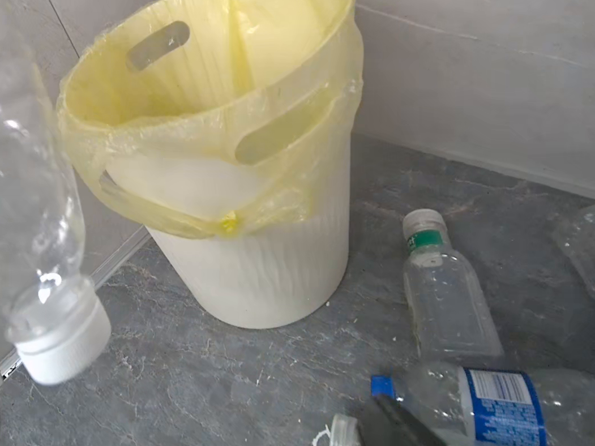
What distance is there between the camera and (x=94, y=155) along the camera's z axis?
0.230 m

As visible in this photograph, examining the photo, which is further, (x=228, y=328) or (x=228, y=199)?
(x=228, y=328)

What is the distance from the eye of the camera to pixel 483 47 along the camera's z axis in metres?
0.509

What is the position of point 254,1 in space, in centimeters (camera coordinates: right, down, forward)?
(-4.7, -22.6, 40.6)

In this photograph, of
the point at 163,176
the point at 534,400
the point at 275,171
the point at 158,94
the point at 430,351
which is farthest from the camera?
the point at 158,94

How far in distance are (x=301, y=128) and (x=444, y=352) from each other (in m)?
0.229

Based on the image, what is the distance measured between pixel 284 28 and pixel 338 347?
0.328 metres

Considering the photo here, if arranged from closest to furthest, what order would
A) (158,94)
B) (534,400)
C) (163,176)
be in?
(163,176) < (534,400) < (158,94)

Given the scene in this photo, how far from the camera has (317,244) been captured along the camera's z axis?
394 millimetres

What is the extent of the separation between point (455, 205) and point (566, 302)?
136 millimetres

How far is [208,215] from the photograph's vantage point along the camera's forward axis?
0.299 m

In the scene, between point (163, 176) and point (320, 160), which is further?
point (320, 160)

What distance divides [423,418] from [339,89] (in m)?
0.257

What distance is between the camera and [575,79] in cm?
49.1

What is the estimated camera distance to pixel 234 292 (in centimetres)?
40.4

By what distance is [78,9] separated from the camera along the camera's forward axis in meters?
0.430

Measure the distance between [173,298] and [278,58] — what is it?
320 millimetres

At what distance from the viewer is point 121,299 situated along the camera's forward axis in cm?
51.3

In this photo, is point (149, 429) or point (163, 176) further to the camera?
point (149, 429)

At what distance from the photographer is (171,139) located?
0.229m

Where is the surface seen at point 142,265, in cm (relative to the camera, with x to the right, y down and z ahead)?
(-23.6, 6.4, 54.6)

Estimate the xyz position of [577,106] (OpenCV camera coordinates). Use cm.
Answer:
(28.0, -12.0, 50.9)

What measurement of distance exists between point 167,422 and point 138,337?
0.110 meters
